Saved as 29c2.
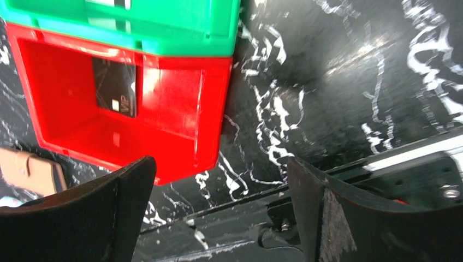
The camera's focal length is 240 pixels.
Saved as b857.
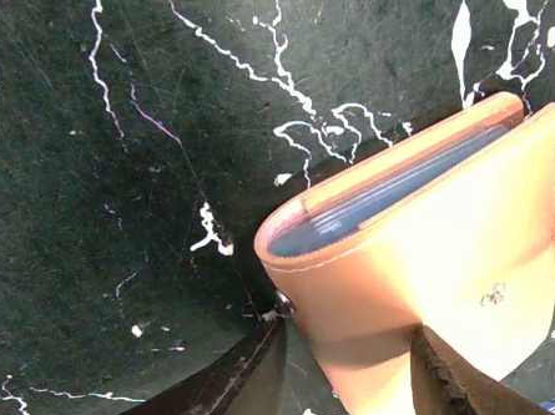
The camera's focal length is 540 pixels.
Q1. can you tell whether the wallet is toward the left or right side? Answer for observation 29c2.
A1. left

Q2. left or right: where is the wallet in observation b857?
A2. right

